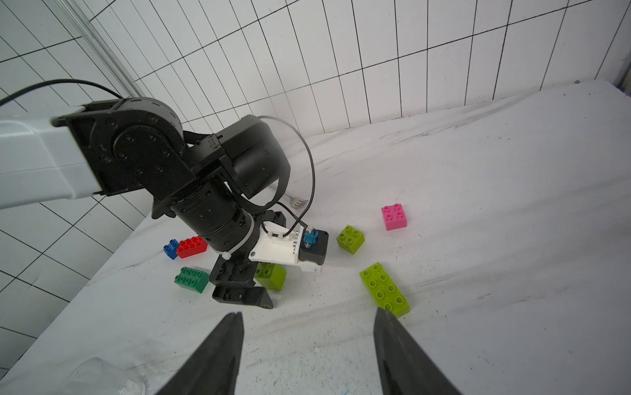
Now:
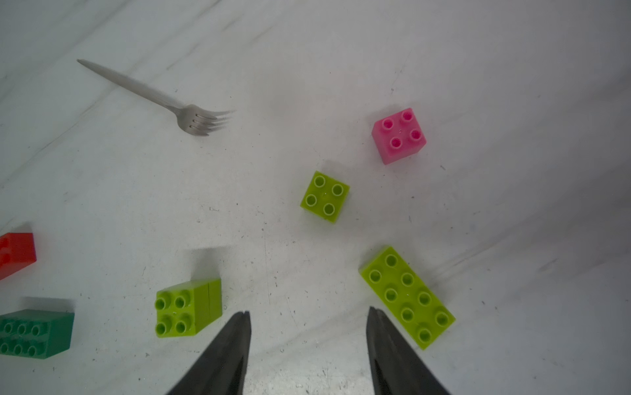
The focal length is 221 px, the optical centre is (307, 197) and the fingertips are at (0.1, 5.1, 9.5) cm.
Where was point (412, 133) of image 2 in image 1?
[398, 213]
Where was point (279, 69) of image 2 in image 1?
[342, 186]
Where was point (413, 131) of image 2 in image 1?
[398, 212]
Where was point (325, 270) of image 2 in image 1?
[343, 276]
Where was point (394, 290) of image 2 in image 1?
[374, 280]
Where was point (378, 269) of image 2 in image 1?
[368, 270]
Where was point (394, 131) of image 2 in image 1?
[389, 212]
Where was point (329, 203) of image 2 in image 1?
[350, 237]
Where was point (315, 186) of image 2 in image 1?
[345, 230]
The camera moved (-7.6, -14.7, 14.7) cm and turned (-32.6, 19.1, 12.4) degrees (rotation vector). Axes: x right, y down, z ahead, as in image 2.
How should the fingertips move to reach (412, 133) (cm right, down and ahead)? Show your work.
Same point in image 1: (398, 213)
Lens distortion: small
Corrected for the turn = (398, 213) rotated by (32.6, -19.1, -12.4) degrees = (312, 67)
Parallax in x = 312 - 412 = -100 px
Pixels from centre = 312 - 307 = 5 px
Depth = (focal length * move right - pixels from centre * move ahead) / parallax = (221 * (-7.6) - 5 * 14.7) / (-100) = (-1679.6 - 73.5) / (-100) = -1753.1 / (-100) = 17.5 cm
Right of the camera ≈ 8.4 cm
Down from the camera ≈ -4.7 cm
Offset = (right, down, depth) - fingertips = (8.4, -4.7, 17.5) - (0.1, 5.1, 9.5) = (8.3, -9.8, 8.0) cm
Would closing now pinch that exact spot? no
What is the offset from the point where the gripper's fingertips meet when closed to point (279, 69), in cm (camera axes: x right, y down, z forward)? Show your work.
Same point in image 1: (342, 186)
Lens distortion: small
Corrected for the turn = (342, 186) rotated by (32.6, -19.1, -12.4) degrees = (245, 38)
Parallax in x = 245 - 279 = -34 px
Pixels from centre = 245 - 307 = -62 px
Depth = (focal length * move right - pixels from centre * move ahead) / parallax = (221 * (-7.6) - (-62) * 14.7) / (-34) = (-1679.6 - (-911.4)) / (-34) = -768.2 / (-34) = 22.6 cm
Right of the camera ≈ -2.9 cm
Down from the camera ≈ -12.2 cm
Offset = (right, down, depth) - fingertips = (-2.9, -12.2, 22.6) - (0.1, 5.1, 9.5) = (-3.0, -17.3, 13.1) cm
Would closing now pinch that exact spot? no
